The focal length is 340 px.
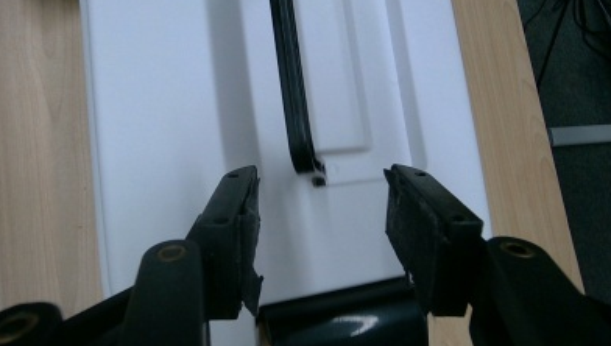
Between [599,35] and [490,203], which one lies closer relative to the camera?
[490,203]

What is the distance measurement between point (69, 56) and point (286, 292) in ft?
0.835

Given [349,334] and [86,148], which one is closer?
[349,334]

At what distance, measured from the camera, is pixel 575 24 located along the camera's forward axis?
1.287 meters

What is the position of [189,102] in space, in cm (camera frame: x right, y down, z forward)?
(-4.6, -2.8, 13.1)

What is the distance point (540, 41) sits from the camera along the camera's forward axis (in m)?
1.229

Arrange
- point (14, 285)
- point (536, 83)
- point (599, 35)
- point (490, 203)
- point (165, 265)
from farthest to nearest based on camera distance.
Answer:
point (599, 35)
point (536, 83)
point (490, 203)
point (14, 285)
point (165, 265)

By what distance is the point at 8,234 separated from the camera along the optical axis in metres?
0.230

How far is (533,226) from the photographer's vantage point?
0.363 m

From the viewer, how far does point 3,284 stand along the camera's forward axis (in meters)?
0.227

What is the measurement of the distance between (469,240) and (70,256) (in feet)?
0.880

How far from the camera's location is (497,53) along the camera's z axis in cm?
37.3

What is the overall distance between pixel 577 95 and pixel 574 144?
0.197m

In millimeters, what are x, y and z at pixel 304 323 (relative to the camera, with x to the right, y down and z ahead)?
(0, 50, 113)

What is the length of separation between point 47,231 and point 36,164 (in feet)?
0.162

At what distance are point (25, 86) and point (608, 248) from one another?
162.0 cm

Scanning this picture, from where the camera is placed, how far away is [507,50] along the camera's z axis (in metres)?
0.377

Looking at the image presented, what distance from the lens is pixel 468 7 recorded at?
368mm

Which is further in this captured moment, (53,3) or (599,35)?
(599,35)

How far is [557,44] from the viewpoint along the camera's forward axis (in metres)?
1.251

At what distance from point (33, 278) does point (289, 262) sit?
21.7 centimetres

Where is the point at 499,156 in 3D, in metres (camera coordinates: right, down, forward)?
(0.203, -0.017, 0.359)

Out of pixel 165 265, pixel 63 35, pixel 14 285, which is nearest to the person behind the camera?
pixel 165 265
